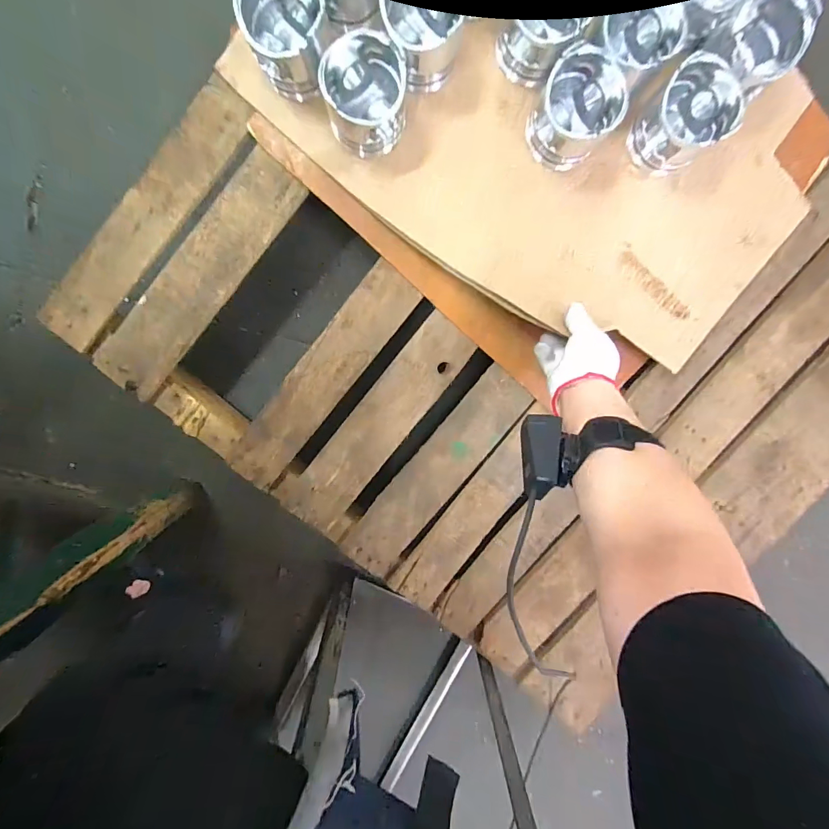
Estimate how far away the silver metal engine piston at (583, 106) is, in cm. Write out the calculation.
Edges: (606, 52), (548, 168)
Real size ~ 14.8 cm
Apparent size = sqrt((606 - 548)**2 + (168 - 52)**2) = 130 px
Focal length ~ 420 px
Distance = focal length * real size / apparent size = 420 * 14.8 / 130 = 47.8 cm
